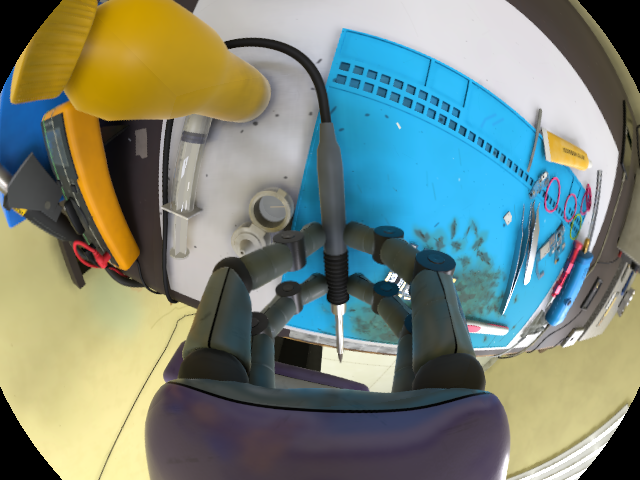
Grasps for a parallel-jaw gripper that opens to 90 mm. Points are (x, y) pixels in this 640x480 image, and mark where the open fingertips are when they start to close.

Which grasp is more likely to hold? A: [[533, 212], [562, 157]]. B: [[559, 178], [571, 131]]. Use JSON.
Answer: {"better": "B", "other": "finger_hits_object"}

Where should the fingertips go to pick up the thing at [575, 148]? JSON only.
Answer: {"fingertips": [[563, 179], [564, 126]]}

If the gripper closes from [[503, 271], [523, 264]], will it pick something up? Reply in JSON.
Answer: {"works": true}

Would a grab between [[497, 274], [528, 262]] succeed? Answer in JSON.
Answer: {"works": true}

